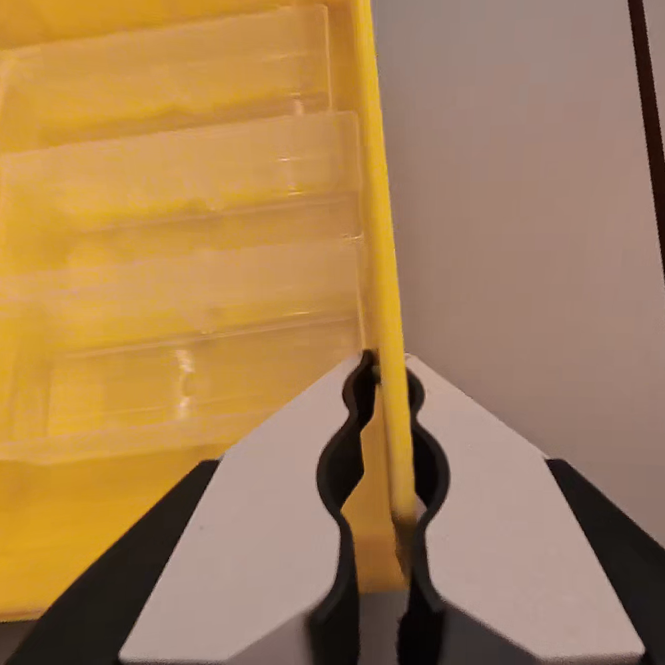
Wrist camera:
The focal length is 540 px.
<question>Taking depth into account, what's the distance between point (x=531, y=398) and point (x=404, y=46)? Answer in cm. Reply in plain English.</question>
<answer>Going straight from point (x=531, y=398) to point (x=404, y=46) covers 19.0 centimetres.</answer>
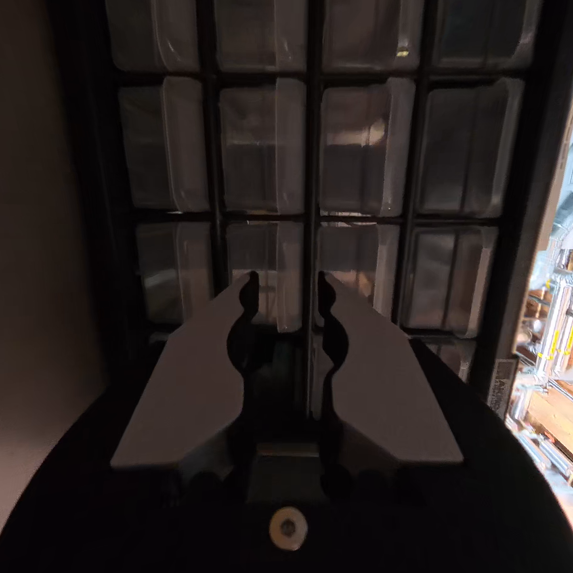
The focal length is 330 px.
<question>Taking depth into account, what's the distance between point (x=272, y=215) and point (x=260, y=169)? Answer in cm. Reply in plain English.</question>
<answer>Going straight from point (x=272, y=215) to point (x=260, y=169) covers 2.1 centimetres.</answer>
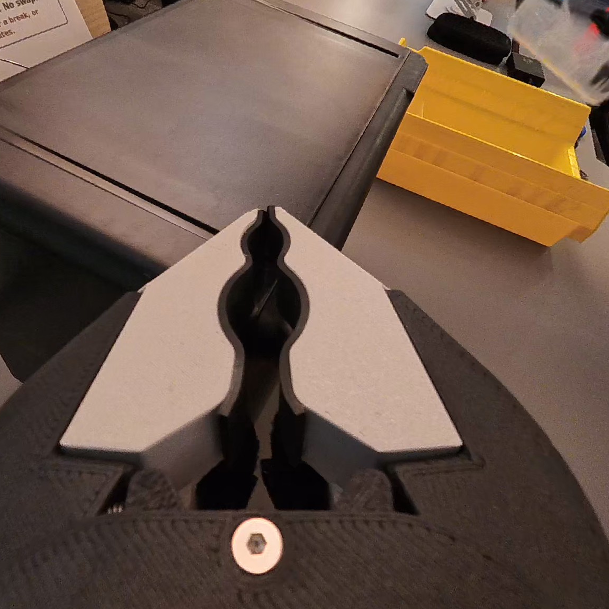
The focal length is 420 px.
<question>Taking depth into account, what's the distance between point (x=432, y=328) and point (x=252, y=99)? Answer in cm. Reply in plain English.</question>
<answer>Going straight from point (x=432, y=328) to point (x=252, y=99) covers 15.9 centimetres.</answer>
